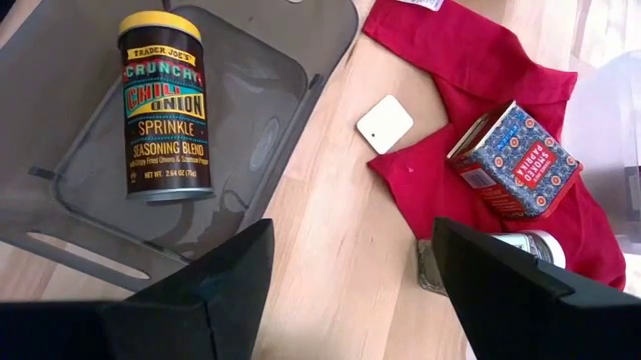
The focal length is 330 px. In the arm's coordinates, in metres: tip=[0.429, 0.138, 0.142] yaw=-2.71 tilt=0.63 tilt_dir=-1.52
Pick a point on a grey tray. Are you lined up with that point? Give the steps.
Grey tray: at (60, 110)
Where the gripper would land if lowered straight down: (285, 244)
Offset right in the picture ≈ -0.157 m
Offset up in the picture ≈ 0.089 m
Picture right, in the arm's axes = (cos(yaw), sin(yaw)) = (cos(-2.71), sin(-2.71)) = (-0.908, -0.418)
Picture up, in the arm's axes = (-sin(yaw), cos(yaw)) = (0.418, -0.908)
Move = offset right × picture right + offset up × picture up = -0.157 × (-0.908, -0.418) + 0.089 × (0.418, -0.908) = (0.180, -0.015) m
Target = tip + move = (0.429, 0.138) + (0.180, -0.015) = (0.609, 0.123) m
Distance to move = √(0.180² + (-0.015)²) = 0.181 m
Lined up (within 0.02 m)? 0.181 ≥ 0.02, so no
